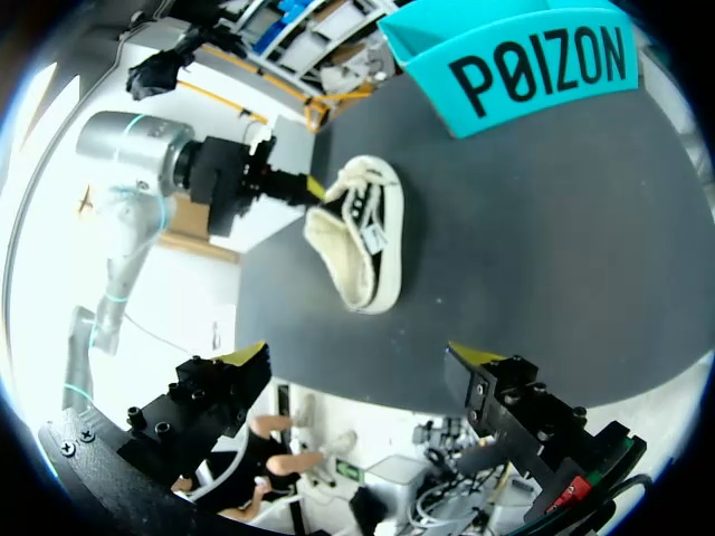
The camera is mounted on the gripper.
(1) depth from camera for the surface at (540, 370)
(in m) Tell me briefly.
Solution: About 0.176m from the camera.
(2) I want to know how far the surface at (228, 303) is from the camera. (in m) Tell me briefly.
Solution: Roughly 1.436m from the viewpoint.
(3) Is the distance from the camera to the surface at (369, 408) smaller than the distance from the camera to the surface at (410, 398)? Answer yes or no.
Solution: No
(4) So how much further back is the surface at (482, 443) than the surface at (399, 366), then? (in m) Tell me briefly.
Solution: Roughly 0.312m farther from the camera.
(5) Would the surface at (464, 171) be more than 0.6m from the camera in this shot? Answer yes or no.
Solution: No
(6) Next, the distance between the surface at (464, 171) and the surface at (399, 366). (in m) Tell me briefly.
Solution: About 0.283m apart.
